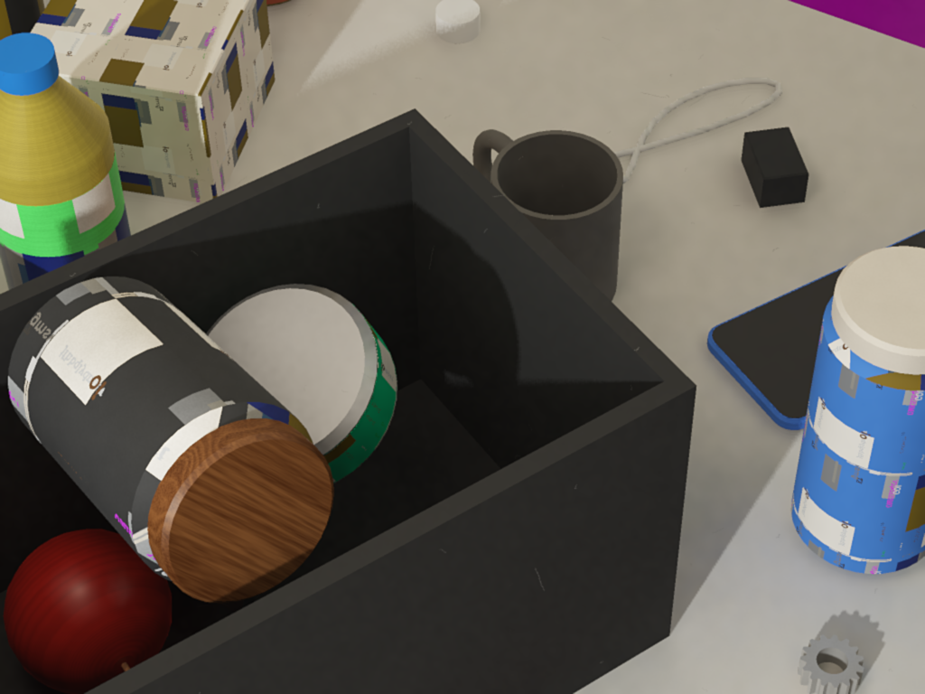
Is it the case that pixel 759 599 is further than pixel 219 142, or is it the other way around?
pixel 219 142

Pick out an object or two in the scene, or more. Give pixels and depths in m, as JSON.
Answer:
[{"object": "gear", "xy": [835, 656], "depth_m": 0.874}, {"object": "box", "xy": [168, 83], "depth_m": 1.033}]

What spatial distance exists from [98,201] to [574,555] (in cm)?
31.8

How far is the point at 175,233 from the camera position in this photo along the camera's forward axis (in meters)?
0.827

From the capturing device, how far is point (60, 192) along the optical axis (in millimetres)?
941

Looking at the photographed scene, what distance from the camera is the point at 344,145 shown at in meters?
0.862

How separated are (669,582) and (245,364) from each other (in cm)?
20.6

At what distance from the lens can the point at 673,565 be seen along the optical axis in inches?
33.38

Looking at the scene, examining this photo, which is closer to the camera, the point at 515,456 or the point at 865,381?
the point at 865,381

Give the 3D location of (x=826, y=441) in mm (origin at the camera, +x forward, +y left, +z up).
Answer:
(860, -158, -41)

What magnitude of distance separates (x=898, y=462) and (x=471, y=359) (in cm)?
20.4

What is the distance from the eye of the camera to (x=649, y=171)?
1.098 m

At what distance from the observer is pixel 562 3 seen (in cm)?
120.2

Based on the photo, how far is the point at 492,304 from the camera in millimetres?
875

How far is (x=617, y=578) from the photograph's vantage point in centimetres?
82.6

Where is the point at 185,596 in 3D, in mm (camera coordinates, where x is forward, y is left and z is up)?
(904, 127, -114)

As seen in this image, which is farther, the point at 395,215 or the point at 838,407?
the point at 395,215

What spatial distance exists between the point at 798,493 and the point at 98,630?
12.67 inches
